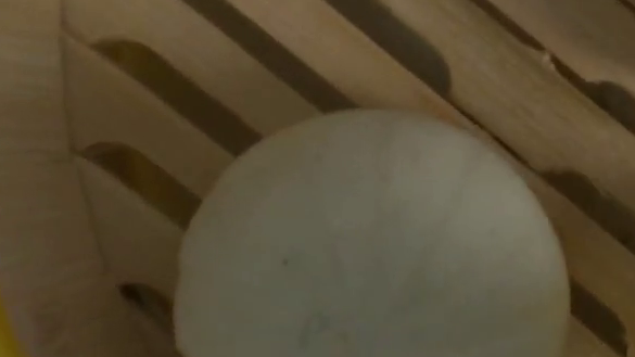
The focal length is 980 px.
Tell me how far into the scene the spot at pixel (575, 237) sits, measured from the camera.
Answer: I'd estimate 0.15m.
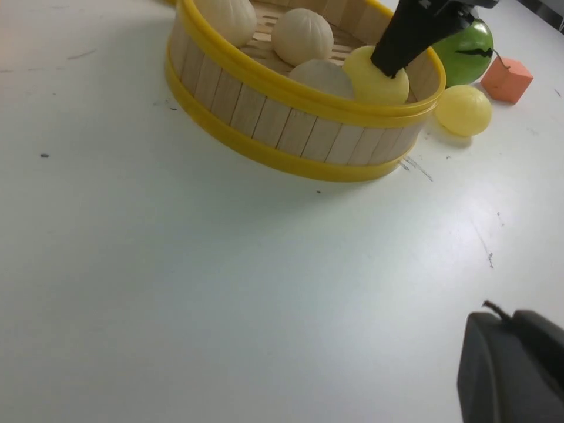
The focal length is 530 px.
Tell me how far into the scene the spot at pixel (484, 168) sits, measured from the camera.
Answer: I'd estimate 0.49m.
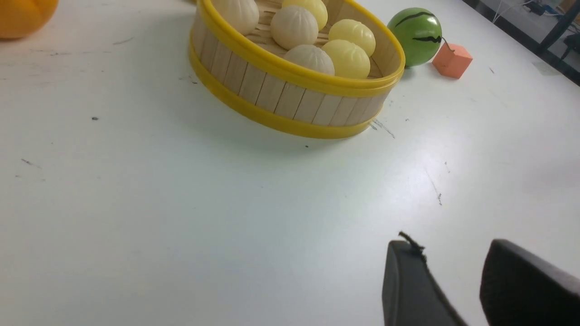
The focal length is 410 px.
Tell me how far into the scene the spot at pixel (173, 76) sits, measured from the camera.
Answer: I'd estimate 0.38m.
